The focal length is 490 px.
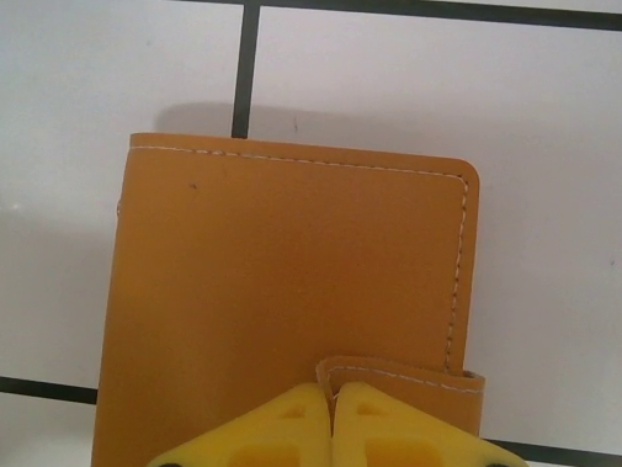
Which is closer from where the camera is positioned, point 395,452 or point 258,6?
point 395,452

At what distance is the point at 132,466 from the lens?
10.5cm

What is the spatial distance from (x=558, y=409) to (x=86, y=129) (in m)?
0.130

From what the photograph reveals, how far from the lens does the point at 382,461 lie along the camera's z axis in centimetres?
7.1

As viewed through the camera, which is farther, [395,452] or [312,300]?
[312,300]

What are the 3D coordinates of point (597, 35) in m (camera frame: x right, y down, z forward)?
(0.065, -0.045, 0.108)

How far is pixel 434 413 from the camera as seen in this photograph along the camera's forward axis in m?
0.096

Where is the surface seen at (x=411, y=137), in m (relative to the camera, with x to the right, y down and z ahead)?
(0.023, -0.022, 0.112)

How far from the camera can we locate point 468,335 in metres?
0.111

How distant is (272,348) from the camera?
100mm

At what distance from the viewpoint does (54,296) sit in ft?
0.396

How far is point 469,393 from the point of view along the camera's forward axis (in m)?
0.096

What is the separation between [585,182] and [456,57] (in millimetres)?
41

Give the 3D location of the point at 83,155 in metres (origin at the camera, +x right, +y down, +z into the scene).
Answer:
(-0.056, -0.019, 0.120)

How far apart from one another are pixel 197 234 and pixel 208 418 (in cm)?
3.9

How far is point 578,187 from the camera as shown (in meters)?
0.109

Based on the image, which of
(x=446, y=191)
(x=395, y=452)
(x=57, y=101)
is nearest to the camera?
(x=395, y=452)

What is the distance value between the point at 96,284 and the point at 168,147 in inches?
1.64

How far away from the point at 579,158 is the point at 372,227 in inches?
2.05

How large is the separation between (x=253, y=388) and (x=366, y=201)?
4.5 cm

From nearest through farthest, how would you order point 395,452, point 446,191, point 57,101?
point 395,452
point 446,191
point 57,101

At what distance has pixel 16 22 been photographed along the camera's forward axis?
0.121 m

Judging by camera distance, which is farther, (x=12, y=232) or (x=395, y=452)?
(x=12, y=232)
